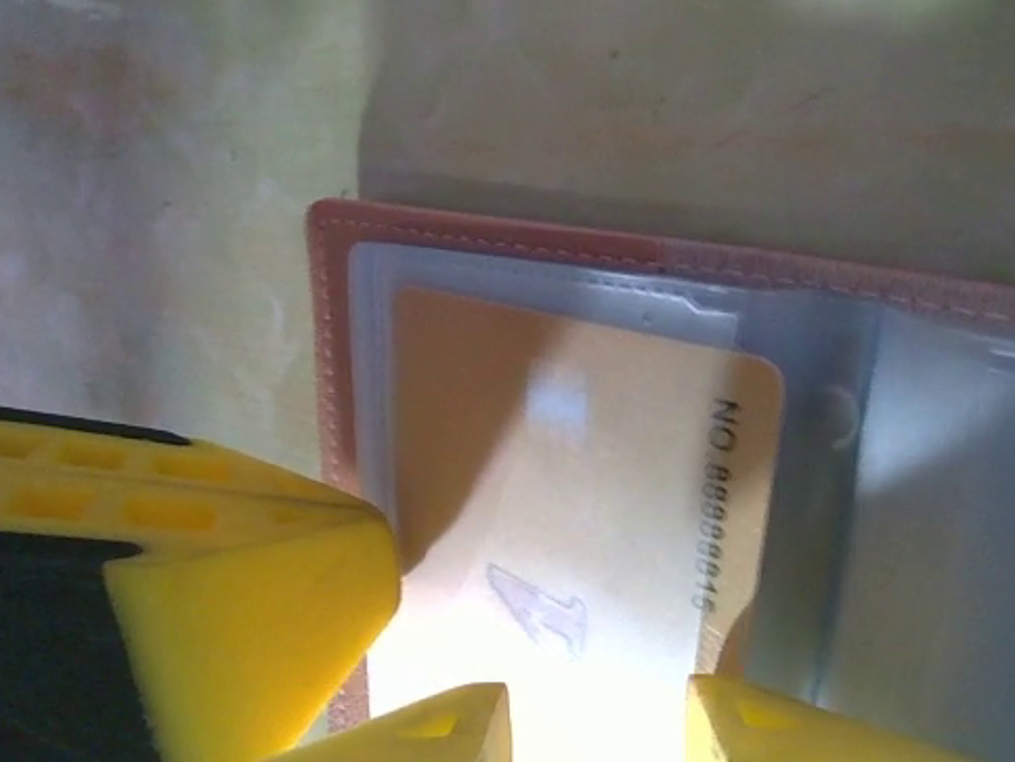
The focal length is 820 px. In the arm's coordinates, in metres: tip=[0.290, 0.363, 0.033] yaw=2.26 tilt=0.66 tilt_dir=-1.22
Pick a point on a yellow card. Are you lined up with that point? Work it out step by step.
Yellow card: at (577, 458)
Spot straight below the gripper: (640, 682)
Gap right in the picture ~ -0.008 m
Gap up in the picture ~ 0.028 m
Picture right, in the arm's axes = (cos(yaw), sin(yaw)) = (cos(2.26), sin(2.26)) = (-0.636, 0.772)
Picture up, in the arm's axes = (-sin(yaw), cos(yaw)) = (-0.772, -0.636)
Move = gap right * picture right + gap up * picture up = -0.008 * (-0.636, 0.772) + 0.028 * (-0.772, -0.636) = (-0.017, -0.024) m
New position = tip + move = (0.290, 0.363) + (-0.017, -0.024) = (0.273, 0.339) m
Length of the move = sqrt((-0.017)**2 + (-0.024)**2) = 0.029 m
Lined up (within 0.02 m)? 0.029 >= 0.02, so no
